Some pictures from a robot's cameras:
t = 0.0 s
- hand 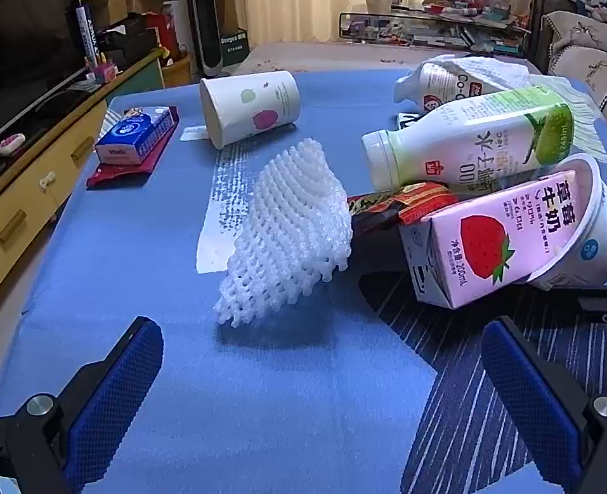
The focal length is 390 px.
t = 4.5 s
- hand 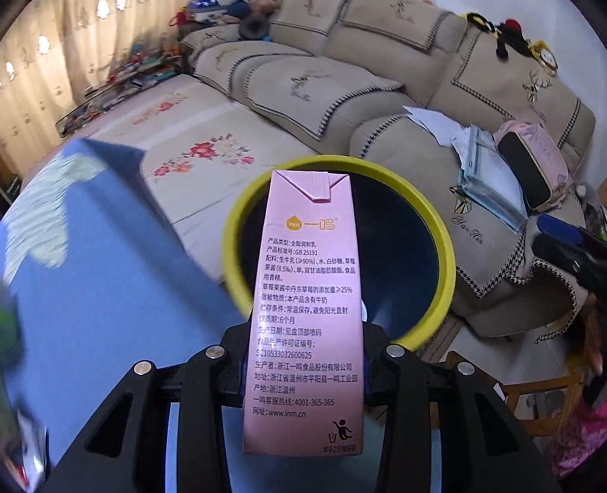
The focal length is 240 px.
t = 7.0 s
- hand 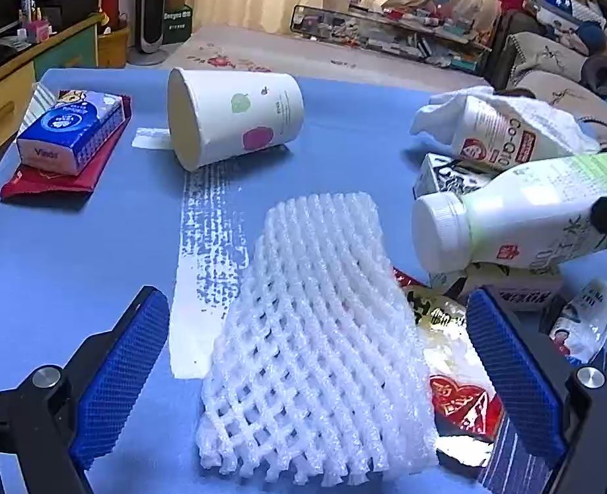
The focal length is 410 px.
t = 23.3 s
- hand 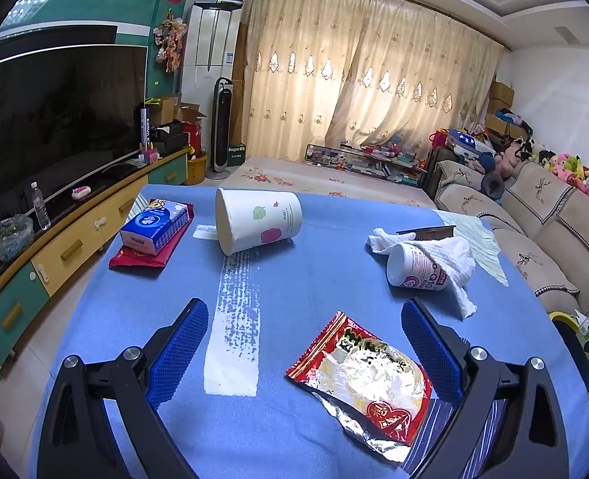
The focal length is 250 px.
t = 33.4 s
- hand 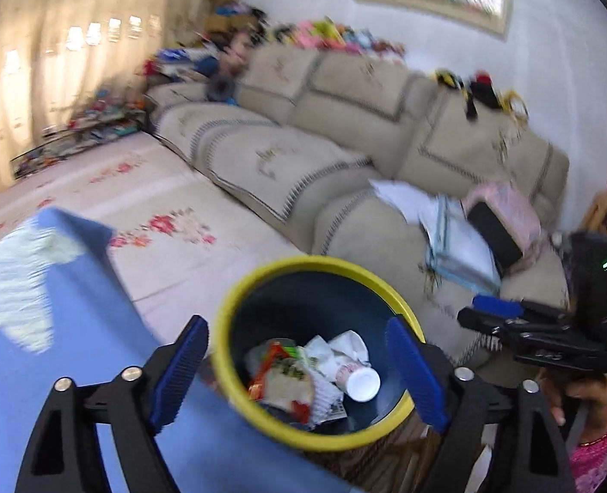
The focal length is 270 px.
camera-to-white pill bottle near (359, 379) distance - 30.3 cm
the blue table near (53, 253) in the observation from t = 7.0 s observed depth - 19.8 cm
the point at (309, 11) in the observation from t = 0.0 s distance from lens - 241.3 cm
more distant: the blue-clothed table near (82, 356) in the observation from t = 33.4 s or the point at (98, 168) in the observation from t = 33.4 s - the point at (98, 168) in the observation from t = 33.4 s
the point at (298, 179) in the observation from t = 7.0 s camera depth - 27.7 cm
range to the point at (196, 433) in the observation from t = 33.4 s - 12.9 cm
